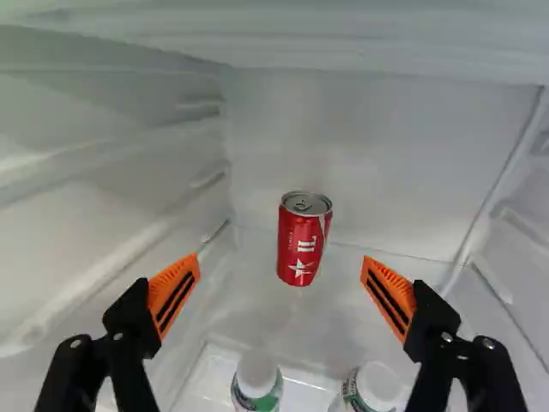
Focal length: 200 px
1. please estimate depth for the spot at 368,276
175 millimeters
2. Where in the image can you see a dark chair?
No dark chair in view, so I can't say.
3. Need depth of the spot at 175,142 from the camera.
206 millimeters
